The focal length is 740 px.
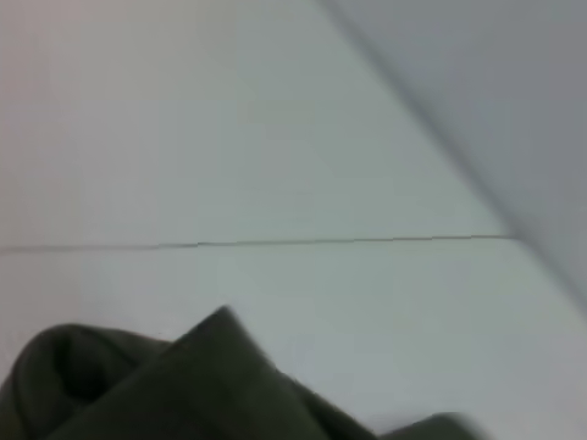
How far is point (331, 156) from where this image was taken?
2.350ft

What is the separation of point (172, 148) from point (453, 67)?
466 mm

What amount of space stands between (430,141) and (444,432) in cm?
49.5

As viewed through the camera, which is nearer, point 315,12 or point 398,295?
point 398,295

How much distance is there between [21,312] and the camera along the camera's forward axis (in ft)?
1.212

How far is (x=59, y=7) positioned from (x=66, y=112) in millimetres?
146

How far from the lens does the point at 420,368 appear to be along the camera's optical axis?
539 millimetres

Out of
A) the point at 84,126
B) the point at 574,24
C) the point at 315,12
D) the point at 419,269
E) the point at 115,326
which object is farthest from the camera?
the point at 315,12

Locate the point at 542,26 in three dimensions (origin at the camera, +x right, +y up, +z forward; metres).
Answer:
(0.276, 0.215, 0.833)

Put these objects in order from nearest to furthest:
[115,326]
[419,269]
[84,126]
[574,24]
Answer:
[115,326] → [84,126] → [419,269] → [574,24]

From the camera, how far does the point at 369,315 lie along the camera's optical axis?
550 mm

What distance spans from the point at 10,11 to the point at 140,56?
109mm

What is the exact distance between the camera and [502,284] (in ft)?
2.402

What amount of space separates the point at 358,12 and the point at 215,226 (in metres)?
0.574

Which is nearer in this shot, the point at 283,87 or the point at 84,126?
the point at 84,126

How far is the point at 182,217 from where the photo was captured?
1.654 ft

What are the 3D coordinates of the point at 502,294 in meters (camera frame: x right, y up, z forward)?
(0.202, -0.072, 0.715)

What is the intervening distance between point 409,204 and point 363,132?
0.365 ft

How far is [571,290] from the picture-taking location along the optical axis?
807mm

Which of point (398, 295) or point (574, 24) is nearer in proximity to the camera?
point (398, 295)

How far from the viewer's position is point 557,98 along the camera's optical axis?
2.697 feet

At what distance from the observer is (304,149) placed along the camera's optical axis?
693 mm

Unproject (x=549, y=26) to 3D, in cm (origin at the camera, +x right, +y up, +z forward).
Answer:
(28.2, 21.4, 82.8)
